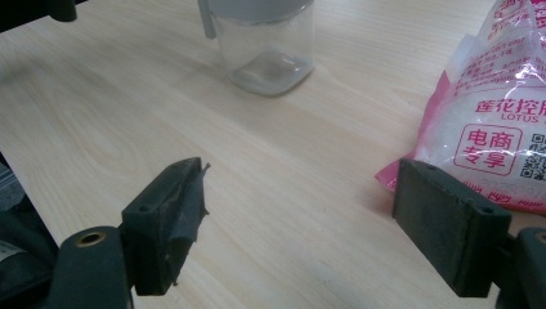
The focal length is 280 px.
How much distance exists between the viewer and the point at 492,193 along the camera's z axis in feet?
0.455

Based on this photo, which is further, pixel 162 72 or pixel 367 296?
pixel 162 72

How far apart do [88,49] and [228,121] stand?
0.843 feet

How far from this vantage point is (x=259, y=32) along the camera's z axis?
8.10 inches

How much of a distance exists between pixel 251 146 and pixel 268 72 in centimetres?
6.5

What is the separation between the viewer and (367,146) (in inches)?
7.96

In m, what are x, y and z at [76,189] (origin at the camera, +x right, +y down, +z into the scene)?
(-0.144, 0.026, 0.205)

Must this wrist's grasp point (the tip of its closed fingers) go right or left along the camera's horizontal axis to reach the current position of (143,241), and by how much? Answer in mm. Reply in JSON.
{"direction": "left", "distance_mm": 39}

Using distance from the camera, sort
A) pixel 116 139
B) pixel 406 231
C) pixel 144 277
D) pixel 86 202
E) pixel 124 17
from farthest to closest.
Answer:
1. pixel 124 17
2. pixel 116 139
3. pixel 86 202
4. pixel 406 231
5. pixel 144 277

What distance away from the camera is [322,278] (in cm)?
14.7

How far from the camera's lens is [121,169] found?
0.213m

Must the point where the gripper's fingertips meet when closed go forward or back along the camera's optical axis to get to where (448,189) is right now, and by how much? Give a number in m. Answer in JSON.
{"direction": "back", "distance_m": 0.039}

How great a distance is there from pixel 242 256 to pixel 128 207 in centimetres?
10.4

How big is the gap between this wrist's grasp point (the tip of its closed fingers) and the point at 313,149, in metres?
0.096

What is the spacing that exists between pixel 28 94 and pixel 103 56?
89mm

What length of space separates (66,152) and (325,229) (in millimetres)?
219

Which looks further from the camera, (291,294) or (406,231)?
(291,294)

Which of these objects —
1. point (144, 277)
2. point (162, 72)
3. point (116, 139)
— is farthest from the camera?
point (162, 72)

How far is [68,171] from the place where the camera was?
0.714 ft

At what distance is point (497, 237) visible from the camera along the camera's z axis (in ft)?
0.211

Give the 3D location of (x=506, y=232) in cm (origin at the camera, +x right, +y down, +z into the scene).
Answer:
(5.4, 1.8, 6.4)

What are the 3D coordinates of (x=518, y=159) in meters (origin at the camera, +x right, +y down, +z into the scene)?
(0.115, 0.002, 0.129)

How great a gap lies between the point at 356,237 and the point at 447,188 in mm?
93

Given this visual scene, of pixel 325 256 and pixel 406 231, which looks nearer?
pixel 406 231

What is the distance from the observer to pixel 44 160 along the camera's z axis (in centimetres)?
22.9

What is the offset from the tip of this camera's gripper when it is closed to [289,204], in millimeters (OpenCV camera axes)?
(2, 25, 66)

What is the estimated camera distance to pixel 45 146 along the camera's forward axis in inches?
9.50
